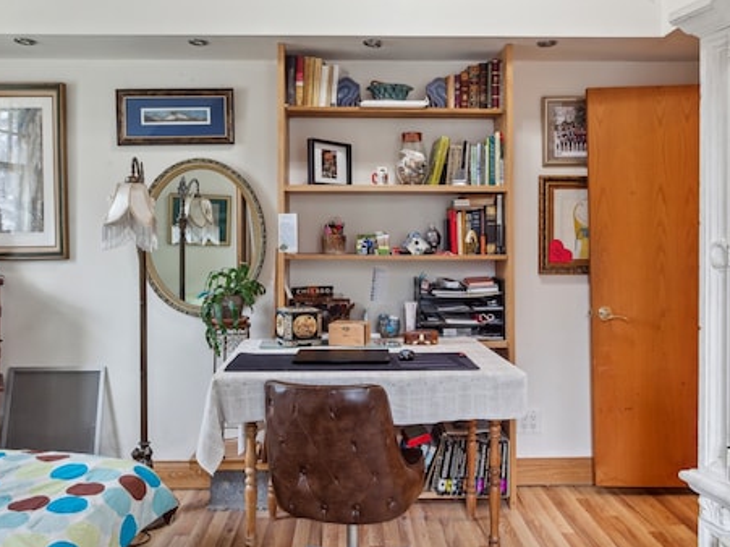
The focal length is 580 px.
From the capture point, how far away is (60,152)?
306 centimetres

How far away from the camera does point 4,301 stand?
10.3 feet

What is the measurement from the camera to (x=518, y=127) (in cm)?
313

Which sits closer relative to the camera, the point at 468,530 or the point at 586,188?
the point at 468,530

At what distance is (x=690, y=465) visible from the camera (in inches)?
118

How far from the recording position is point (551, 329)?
3173 millimetres

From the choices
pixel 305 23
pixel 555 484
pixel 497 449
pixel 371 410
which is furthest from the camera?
pixel 555 484

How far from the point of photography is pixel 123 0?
2.66 metres

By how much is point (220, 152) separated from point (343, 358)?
55.8 inches

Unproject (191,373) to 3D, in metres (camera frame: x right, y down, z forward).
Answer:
(-0.95, 0.55, 3.18)

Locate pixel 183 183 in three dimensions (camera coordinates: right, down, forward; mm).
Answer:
(-980, -486, 3104)

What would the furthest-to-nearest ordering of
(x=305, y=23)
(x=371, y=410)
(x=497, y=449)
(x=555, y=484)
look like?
(x=555, y=484), (x=305, y=23), (x=497, y=449), (x=371, y=410)

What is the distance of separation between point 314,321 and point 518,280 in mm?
1184

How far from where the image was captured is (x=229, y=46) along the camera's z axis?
9.38 ft

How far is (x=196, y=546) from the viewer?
252 centimetres

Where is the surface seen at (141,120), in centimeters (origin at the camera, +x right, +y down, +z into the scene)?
(-120, -82, 308)

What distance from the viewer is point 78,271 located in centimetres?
313

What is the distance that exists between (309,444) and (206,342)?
1.45m

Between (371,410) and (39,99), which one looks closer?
(371,410)

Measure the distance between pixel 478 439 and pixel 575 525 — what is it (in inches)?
22.5

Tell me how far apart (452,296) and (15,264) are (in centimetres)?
235

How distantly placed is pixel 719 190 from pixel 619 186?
155cm
